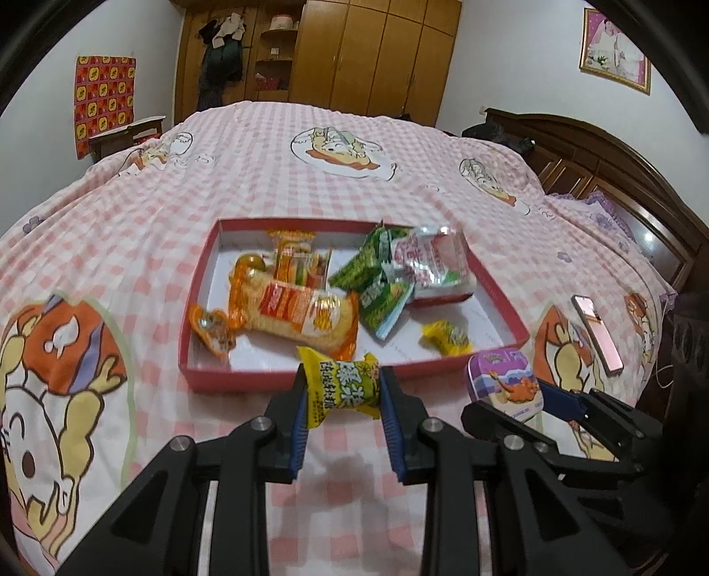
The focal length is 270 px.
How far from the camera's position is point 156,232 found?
0.237 meters

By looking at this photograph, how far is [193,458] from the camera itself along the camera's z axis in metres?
0.062

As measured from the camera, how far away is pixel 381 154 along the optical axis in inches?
26.84

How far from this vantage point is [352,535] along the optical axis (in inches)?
4.69

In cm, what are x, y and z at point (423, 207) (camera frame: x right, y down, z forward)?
(15.2, -18.0, 47.7)

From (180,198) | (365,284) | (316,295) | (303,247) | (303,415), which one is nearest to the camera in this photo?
(303,415)

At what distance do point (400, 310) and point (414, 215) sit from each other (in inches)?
10.94

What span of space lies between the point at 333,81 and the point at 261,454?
2.982 metres

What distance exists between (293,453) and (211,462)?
2.6cm

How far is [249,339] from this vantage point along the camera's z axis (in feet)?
0.633

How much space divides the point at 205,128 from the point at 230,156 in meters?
0.289

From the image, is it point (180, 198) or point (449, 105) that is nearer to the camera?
point (180, 198)

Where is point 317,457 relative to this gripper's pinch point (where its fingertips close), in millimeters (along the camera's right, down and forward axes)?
(-16, 62, 19)

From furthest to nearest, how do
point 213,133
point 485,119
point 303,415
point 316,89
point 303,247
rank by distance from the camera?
point 316,89
point 485,119
point 213,133
point 303,247
point 303,415

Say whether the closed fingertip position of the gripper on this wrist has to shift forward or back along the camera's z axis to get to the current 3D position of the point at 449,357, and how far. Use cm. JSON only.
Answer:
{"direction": "forward", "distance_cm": 4.7}

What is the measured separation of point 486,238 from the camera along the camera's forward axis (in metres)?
0.374

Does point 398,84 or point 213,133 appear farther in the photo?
point 398,84

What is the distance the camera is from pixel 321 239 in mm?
287

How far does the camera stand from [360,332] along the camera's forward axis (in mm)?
218

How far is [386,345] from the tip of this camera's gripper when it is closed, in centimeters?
9.0

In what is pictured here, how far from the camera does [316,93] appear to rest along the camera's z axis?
2113mm

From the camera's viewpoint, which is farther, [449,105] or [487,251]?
[449,105]

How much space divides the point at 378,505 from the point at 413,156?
2.802ft

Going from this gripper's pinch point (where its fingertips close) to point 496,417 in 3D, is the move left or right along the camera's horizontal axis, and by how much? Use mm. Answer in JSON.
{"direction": "right", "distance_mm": 73}

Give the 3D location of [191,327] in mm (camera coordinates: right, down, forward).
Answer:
(-104, 17, 165)

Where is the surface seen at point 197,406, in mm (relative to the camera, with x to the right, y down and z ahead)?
(-96, 69, 151)

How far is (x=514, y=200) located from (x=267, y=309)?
971 millimetres
